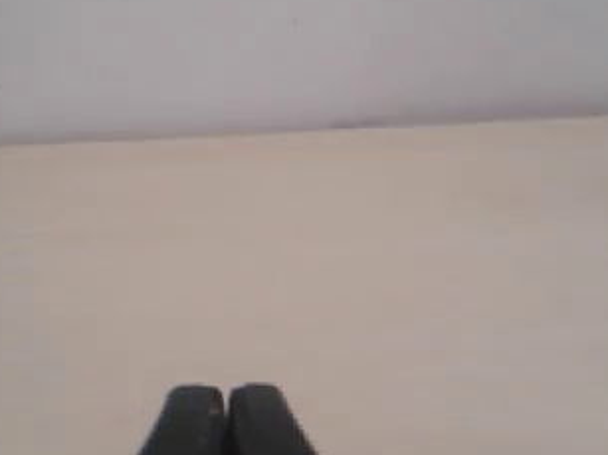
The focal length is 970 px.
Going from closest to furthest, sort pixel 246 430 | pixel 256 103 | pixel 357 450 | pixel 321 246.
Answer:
pixel 246 430 < pixel 357 450 < pixel 321 246 < pixel 256 103

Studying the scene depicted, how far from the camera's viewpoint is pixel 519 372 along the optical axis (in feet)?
1.494

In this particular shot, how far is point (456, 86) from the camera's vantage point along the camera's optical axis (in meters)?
0.679

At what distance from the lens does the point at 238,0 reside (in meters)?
0.623

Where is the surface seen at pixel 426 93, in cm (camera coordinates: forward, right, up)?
(68.0, 8.4, 9.2)

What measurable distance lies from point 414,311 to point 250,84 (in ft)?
0.761

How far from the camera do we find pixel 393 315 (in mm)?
493

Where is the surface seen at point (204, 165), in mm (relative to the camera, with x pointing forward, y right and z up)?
(635, -65, 41)

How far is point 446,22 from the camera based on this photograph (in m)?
0.651

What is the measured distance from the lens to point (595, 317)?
49.3 centimetres

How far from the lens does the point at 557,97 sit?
693 millimetres

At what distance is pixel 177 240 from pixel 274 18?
0.172m

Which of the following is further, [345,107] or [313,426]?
[345,107]

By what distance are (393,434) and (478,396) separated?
0.149 feet

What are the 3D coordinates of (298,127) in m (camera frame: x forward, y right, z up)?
(0.680, -0.004, 0.070)

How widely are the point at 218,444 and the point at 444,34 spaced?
23.00 inches

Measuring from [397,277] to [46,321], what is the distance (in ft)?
0.602

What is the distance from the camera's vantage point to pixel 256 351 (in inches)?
18.41

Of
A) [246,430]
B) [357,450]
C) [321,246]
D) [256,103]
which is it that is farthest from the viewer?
[256,103]

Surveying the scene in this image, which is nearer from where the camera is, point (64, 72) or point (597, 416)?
point (597, 416)

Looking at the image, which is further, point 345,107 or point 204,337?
point 345,107

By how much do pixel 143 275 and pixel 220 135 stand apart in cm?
17.7

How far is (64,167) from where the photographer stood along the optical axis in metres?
0.631
